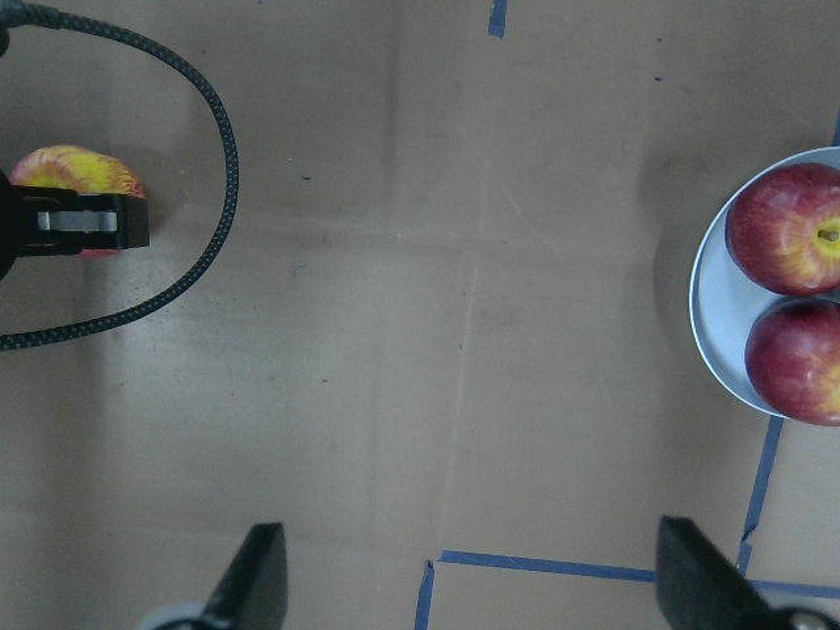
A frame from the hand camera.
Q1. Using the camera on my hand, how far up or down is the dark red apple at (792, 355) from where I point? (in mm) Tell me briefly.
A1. Roughly 14mm up.

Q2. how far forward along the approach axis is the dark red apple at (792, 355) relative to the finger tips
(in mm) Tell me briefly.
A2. Roughly 216mm.

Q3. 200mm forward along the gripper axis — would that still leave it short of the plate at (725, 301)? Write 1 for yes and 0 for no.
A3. 1

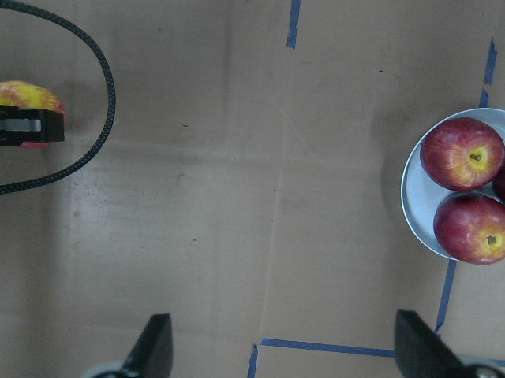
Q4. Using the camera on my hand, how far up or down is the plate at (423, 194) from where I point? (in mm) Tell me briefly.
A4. Roughly 24mm up.

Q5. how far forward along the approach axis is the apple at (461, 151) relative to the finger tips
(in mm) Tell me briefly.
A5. Roughly 221mm.

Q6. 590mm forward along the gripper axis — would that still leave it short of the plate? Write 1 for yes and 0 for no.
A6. 0

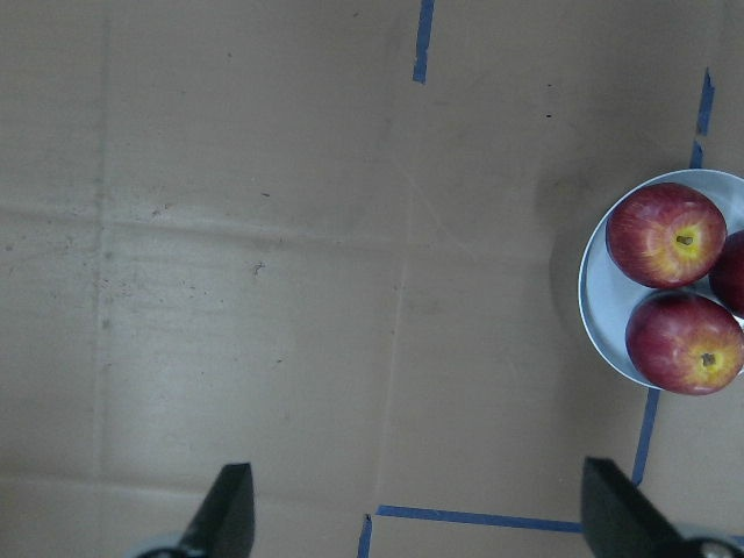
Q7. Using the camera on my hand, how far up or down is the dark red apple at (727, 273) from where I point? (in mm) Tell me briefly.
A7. Roughly 38mm up.

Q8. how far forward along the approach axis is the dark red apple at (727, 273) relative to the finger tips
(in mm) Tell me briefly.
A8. Roughly 264mm.

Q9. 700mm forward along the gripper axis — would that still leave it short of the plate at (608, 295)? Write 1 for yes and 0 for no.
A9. 0

